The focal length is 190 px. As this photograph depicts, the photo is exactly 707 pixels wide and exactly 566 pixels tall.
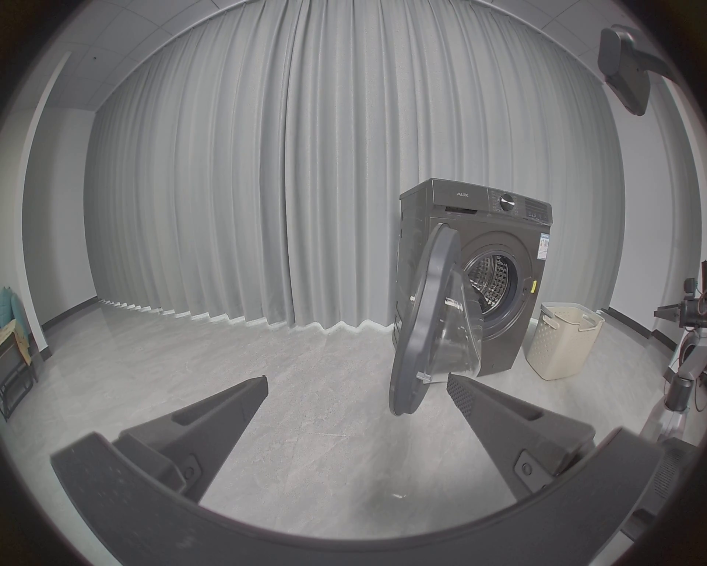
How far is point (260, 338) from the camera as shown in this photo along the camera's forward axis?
45.04 inches

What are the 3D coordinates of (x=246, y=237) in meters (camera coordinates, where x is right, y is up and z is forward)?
(-0.679, 0.295, 1.126)

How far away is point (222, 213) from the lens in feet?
3.548

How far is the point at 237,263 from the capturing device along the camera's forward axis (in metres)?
1.152

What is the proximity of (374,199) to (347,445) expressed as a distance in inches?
46.14

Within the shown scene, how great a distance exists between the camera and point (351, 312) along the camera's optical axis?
1.262 metres

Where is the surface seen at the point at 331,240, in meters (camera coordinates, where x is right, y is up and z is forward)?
(-0.121, 0.255, 1.135)

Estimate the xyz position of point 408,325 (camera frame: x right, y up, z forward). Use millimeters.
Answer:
(81, -62, 265)

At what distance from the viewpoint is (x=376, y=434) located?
0.574 meters

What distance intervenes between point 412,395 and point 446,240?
0.899 feet

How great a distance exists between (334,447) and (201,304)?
1.475 m

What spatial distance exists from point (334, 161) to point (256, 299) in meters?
1.037

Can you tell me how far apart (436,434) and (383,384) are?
32.2 cm

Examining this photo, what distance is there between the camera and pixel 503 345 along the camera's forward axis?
0.722 m

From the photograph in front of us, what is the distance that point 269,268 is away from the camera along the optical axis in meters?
1.165

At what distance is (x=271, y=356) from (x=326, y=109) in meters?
1.458

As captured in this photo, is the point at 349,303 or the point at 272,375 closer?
the point at 272,375

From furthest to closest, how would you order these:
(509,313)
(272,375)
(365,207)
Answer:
(365,207), (272,375), (509,313)

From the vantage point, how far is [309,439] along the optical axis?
553 mm

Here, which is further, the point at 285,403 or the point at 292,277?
the point at 292,277

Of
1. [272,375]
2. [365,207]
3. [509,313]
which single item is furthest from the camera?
[365,207]

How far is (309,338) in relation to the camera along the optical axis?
1.174 metres
